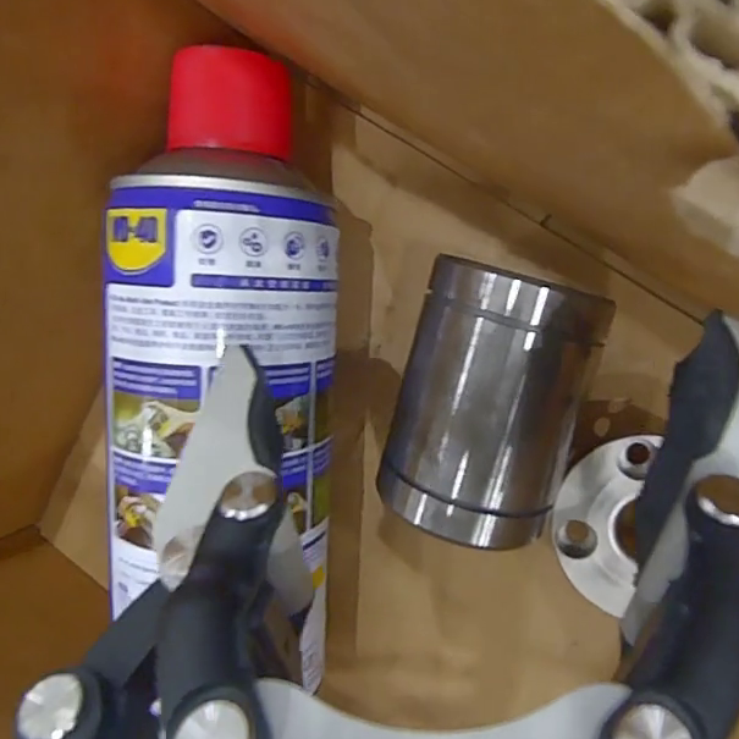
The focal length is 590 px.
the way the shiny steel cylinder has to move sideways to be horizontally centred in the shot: left.
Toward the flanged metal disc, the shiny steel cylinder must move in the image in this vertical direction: down.
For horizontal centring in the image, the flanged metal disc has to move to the left.
